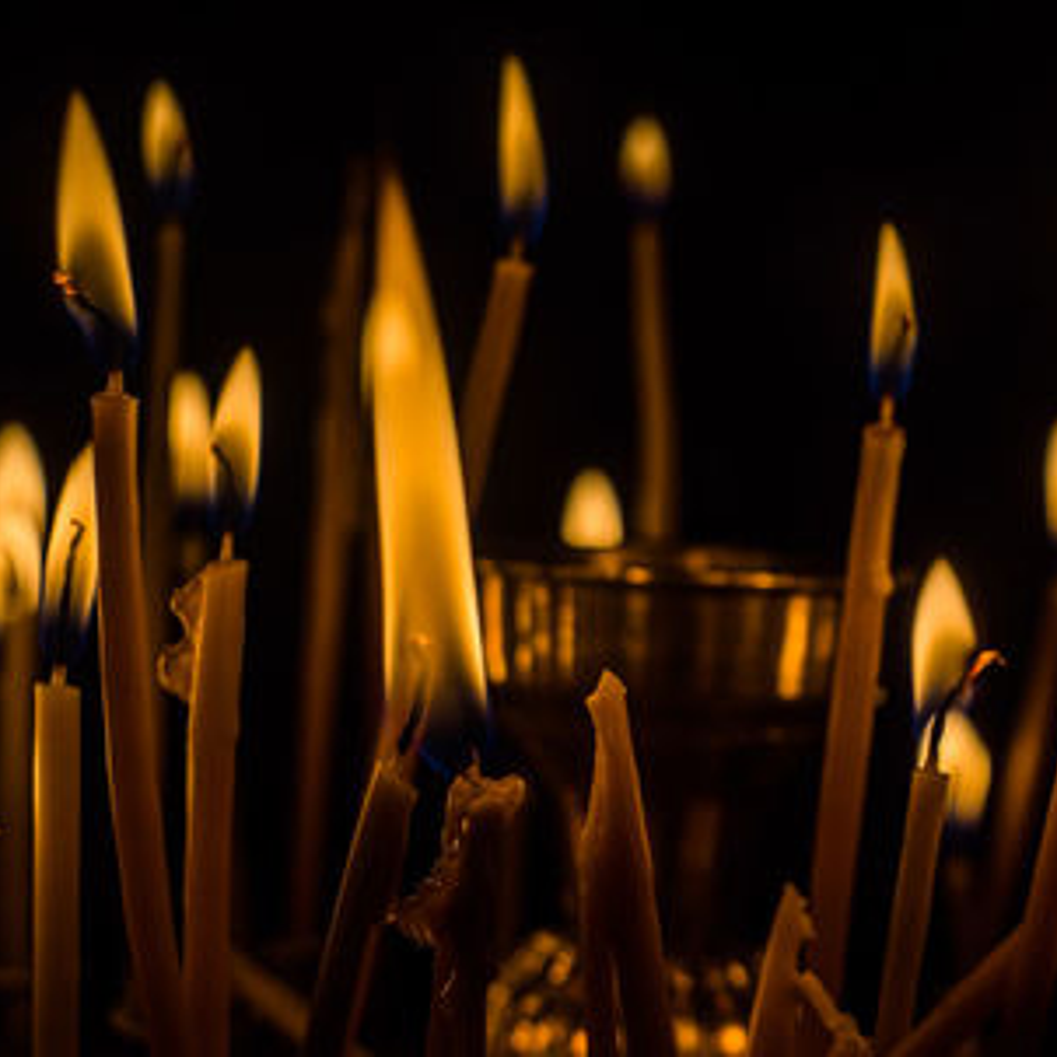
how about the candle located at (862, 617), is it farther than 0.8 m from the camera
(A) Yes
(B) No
B
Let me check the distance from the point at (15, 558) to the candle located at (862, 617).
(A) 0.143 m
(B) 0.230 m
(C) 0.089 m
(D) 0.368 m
A
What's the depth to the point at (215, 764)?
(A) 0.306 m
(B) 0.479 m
A
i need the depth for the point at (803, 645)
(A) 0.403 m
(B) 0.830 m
A
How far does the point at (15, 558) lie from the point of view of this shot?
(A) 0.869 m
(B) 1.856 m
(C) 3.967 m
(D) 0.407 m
D
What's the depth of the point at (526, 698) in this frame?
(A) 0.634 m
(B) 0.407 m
B
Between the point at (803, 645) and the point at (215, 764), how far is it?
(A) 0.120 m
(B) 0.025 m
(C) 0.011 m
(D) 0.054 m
A
